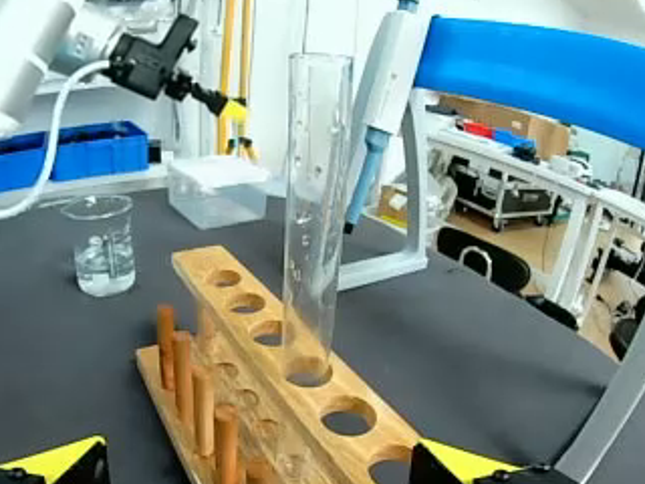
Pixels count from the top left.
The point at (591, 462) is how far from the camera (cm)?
19.0 centimetres
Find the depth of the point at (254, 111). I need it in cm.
249.3 centimetres
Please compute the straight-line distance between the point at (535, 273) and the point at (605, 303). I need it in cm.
84.2 centimetres
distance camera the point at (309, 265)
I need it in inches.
6.2 inches
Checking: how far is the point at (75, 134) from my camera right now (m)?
1.812 metres
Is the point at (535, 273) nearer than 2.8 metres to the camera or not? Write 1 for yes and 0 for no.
1
